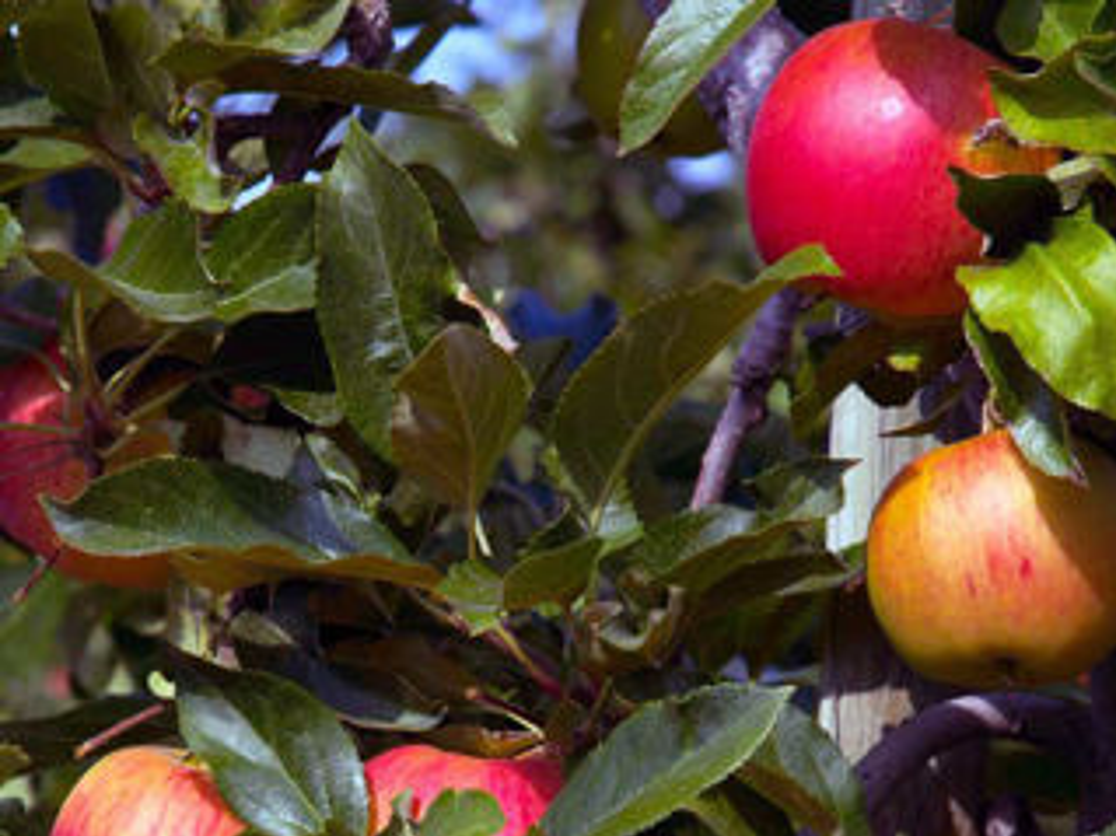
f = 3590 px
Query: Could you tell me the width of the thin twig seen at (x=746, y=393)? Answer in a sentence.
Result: The breadth of the thin twig seen at (x=746, y=393) is about 1.1 centimeters.
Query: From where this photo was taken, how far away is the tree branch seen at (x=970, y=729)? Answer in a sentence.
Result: From the lens, the tree branch seen at (x=970, y=729) is about 95.9 centimeters away.
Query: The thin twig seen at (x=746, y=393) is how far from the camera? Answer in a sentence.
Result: The thin twig seen at (x=746, y=393) lies at roughly 93.4 centimeters from the camera.
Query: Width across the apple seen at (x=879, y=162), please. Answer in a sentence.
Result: The apple seen at (x=879, y=162) has a width of 7.3 centimeters.
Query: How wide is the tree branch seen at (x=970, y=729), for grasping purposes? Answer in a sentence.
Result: The width across the tree branch seen at (x=970, y=729) works out to 1.2 centimeters.
